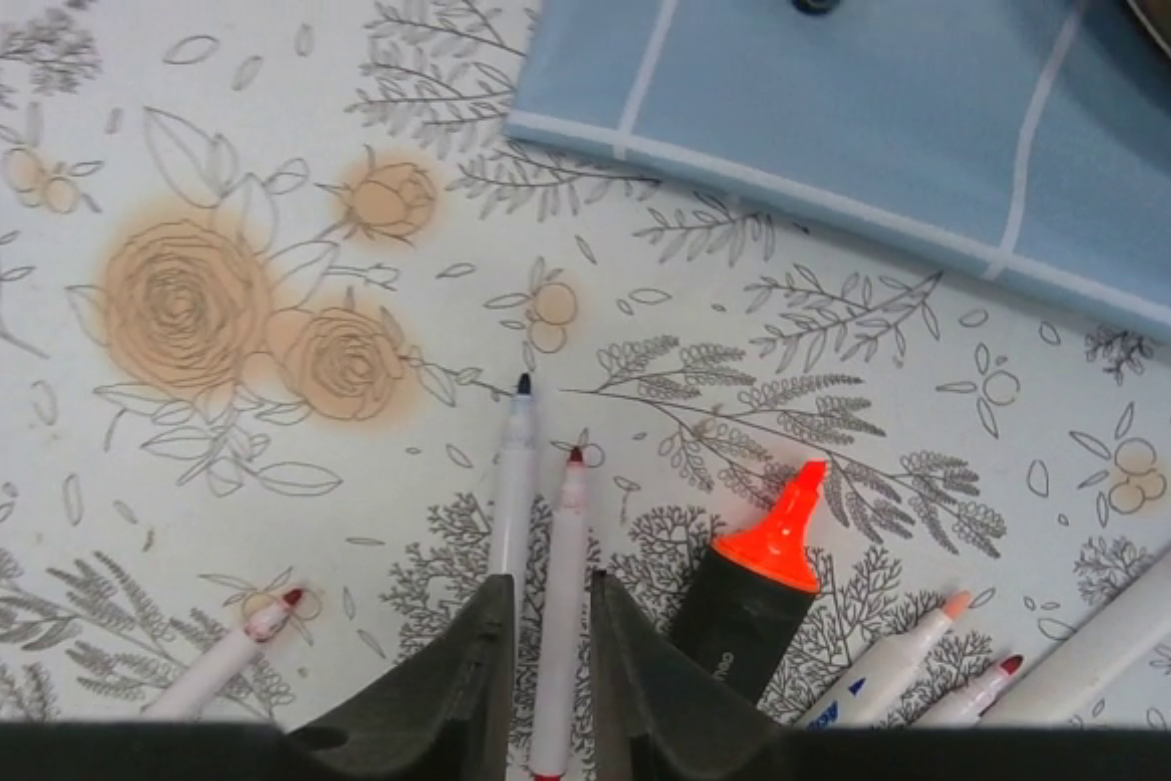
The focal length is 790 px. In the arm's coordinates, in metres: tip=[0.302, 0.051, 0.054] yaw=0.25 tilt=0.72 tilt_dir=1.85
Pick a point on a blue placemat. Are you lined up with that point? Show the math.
Blue placemat: at (1011, 141)
Spot straight below the gripper: (559, 545)
Error right in the image: about 0.096 m
Error up in the image: about 0.090 m
Image right, in the arm's axes = (cos(yaw), sin(yaw)) = (cos(0.25), sin(0.25)) = (0.969, 0.247)
Image up, in the arm's axes = (-sin(yaw), cos(yaw)) = (-0.247, 0.969)
Move = error right * image right + error up * image up = 0.096 * (0.969, 0.247) + 0.090 * (-0.247, 0.969) = (0.071, 0.111) m
New position = tip + move = (0.302, 0.051) + (0.071, 0.111) = (0.373, 0.162) m
Length of the move = sqrt(0.071^2 + 0.111^2) = 0.132 m
Lined up (within 0.02 m)? 0.132 >= 0.02, so no
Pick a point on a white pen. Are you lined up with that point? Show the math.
White pen: at (569, 537)
Spot straight below the gripper: (559, 545)
Error right in the image: about 0.003 m
Error up in the image: about 0.002 m
Image right, in the arm's axes = (cos(yaw), sin(yaw)) = (cos(0.25), sin(0.25)) = (0.969, 0.247)
Image up, in the arm's axes = (-sin(yaw), cos(yaw)) = (-0.247, 0.969)
Move = error right * image right + error up * image up = 0.003 * (0.969, 0.247) + 0.002 * (-0.247, 0.969) = (0.002, 0.003) m
New position = tip + move = (0.302, 0.051) + (0.002, 0.003) = (0.304, 0.054) m
Length of the move = sqrt(0.002^2 + 0.003^2) = 0.004 m
Lined up (within 0.02 m)? 0.004 < 0.02, so yes
